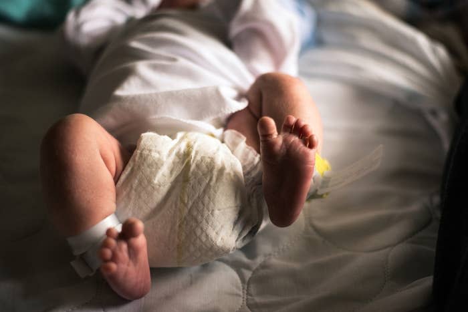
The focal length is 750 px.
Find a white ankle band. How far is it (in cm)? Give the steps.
Pixel: (91, 246)
Endpoints: (75, 270), (112, 214)
Apparent span = √((112 - 75)² + (270 - 214)²) = 67 px
Real span ≈ 4.7 cm
Depth = focal length · real span / apparent span = 750 · 4.7 / 67 = 52.6 cm
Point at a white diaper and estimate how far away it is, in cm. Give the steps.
Pixel: (193, 196)
Endpoints: (117, 194), (263, 198)
Apparent span = √((263 - 117)² + (198 - 194)²) = 146 px
Real span ≈ 10.5 cm
Depth = focal length · real span / apparent span = 750 · 10.5 / 146 = 53.9 cm
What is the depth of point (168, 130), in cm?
59.4
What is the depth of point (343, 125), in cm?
71.4
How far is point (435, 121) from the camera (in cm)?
71.1
